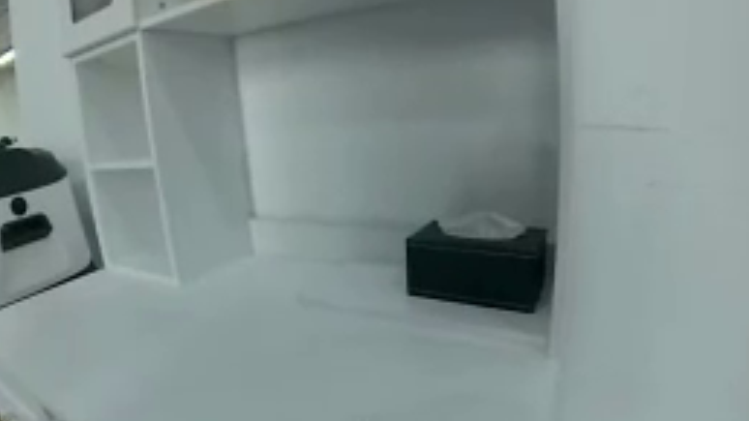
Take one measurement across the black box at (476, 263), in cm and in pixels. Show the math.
True span ≈ 13.9 cm
Edges: (471, 303), (484, 214)
Span in pixels = √((484 − 471)² + (303 − 214)²) = 90 px
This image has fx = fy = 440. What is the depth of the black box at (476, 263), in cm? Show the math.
Distance = focal length × true span ÷ span in pixels = 440 × 13.9 ÷ 90 = 68.0 cm
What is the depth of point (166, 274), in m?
0.853
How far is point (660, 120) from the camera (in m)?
0.559
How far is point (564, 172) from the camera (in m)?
0.454
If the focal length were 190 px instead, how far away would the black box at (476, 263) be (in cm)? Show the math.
Distance = focal length × true span ÷ span in pixels = 190 × 13.9 ÷ 90 = 29.3 cm
